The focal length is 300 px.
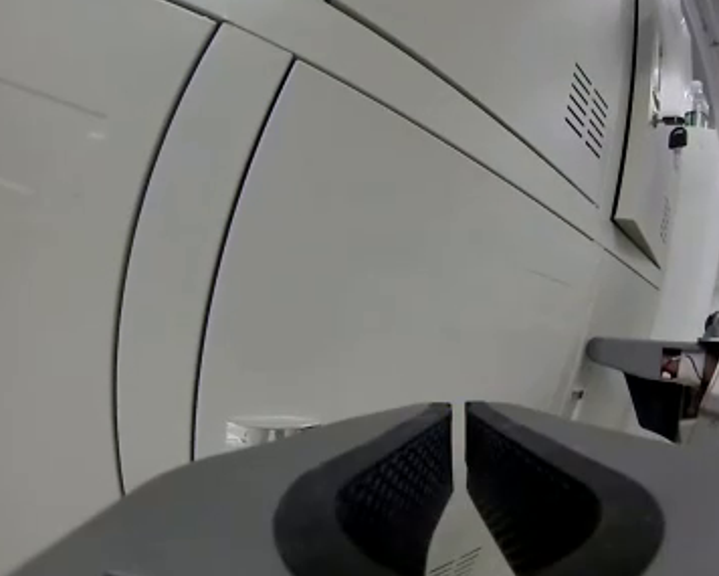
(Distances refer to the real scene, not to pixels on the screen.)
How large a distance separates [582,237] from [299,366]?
0.23m

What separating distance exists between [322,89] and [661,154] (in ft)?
1.36

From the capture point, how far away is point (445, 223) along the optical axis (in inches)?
5.80

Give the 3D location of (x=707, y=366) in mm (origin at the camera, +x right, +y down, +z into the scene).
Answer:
(257, 76, 135)

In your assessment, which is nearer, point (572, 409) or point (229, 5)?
point (229, 5)

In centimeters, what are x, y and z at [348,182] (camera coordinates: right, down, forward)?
(-0.6, -4.3, 12.5)

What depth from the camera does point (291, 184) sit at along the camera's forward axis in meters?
0.12

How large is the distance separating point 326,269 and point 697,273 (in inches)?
24.64

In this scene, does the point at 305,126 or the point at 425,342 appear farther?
the point at 425,342

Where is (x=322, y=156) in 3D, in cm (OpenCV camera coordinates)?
(-1.7, -5.2, 11.8)

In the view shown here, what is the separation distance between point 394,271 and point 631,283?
0.33m

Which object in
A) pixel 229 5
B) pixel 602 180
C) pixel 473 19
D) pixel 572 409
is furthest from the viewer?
pixel 572 409

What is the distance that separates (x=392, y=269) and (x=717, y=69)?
6131mm

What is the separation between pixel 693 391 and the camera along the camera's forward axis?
0.489 ft

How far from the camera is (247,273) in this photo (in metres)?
0.12

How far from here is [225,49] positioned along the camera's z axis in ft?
0.31

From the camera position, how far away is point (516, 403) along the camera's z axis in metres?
0.21

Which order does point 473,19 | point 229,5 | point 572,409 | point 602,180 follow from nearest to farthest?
point 229,5
point 473,19
point 602,180
point 572,409

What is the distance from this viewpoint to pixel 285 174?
0.12 metres

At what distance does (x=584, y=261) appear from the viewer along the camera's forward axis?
213mm

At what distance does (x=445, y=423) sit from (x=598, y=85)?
298 mm

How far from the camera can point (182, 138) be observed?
9.9 centimetres

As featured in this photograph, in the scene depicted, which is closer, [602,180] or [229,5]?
[229,5]
